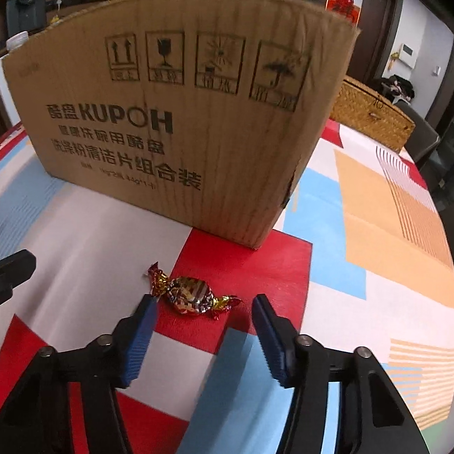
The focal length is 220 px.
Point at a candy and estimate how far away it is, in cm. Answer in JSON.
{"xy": [190, 295], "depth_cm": 12.2}
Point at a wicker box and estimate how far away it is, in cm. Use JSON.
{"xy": [359, 108], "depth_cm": 27.3}
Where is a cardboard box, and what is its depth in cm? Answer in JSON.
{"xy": [188, 111], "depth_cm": 7.9}
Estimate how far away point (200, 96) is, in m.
0.07
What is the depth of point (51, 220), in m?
0.16
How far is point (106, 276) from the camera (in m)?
0.14
